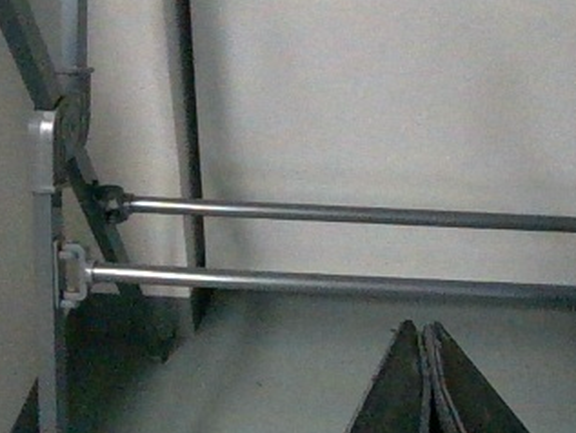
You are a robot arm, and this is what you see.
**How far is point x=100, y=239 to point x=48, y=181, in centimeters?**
The distance is about 24.0 centimeters.

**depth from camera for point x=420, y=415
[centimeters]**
Point x=420, y=415 sits about 7.9 centimeters away.

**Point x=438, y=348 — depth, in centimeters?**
I'd say 9.0 centimeters.

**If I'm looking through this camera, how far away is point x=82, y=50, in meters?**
About 0.976 meters from the camera.

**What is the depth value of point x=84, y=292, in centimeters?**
95.5 centimeters from the camera.

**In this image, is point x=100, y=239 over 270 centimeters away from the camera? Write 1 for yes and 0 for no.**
0

